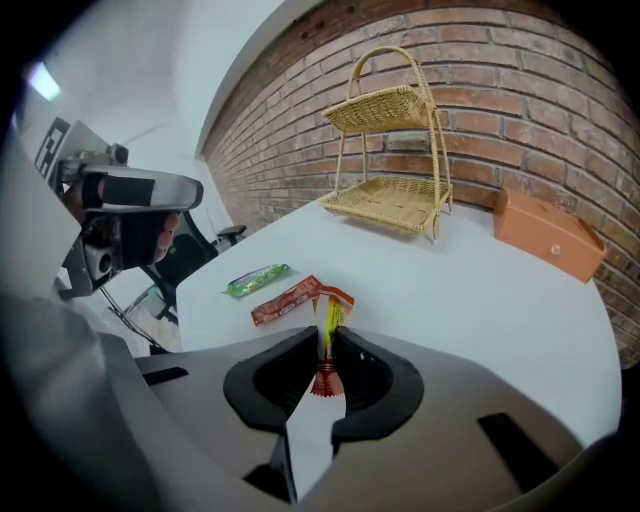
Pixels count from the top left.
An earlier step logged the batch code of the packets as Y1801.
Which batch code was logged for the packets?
The batch code logged for the packets was Y1801.
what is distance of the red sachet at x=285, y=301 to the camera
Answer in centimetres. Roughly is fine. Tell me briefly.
17 cm from the camera.
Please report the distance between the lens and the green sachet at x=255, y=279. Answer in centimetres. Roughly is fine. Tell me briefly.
It's about 21 cm away.
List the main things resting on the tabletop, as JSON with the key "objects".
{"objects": ["two-tier woven basket", "orange box", "green packet", "red packet", "yellow and red packet"]}
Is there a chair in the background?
Yes, a dark chair can be seen in the background on the left.
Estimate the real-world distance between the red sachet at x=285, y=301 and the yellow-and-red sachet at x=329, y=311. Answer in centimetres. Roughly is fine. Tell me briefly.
I'd say 8 cm.
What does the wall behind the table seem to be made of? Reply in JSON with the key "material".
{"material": "brick"}
